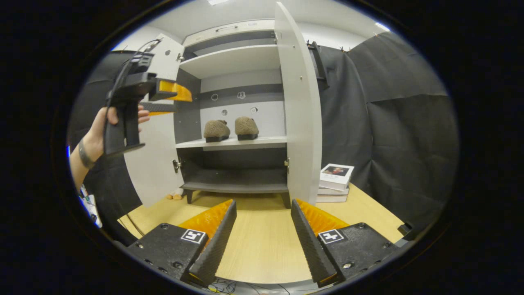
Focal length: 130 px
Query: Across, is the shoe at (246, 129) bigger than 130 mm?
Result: No.
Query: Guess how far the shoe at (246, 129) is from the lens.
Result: About 41.5 cm.
